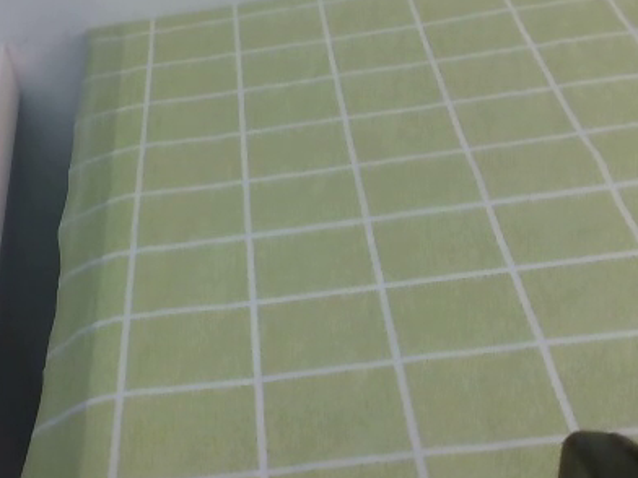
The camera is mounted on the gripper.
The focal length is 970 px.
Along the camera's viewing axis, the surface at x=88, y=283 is 0.37 meters out.
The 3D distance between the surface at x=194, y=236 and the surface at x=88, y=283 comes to 0.05 meters.
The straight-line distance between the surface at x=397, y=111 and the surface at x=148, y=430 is 0.20 meters.
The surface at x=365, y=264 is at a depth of 0.37 meters.
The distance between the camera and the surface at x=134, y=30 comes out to 0.53 meters.
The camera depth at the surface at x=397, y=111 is 0.44 meters.
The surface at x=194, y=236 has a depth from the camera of 0.39 meters.
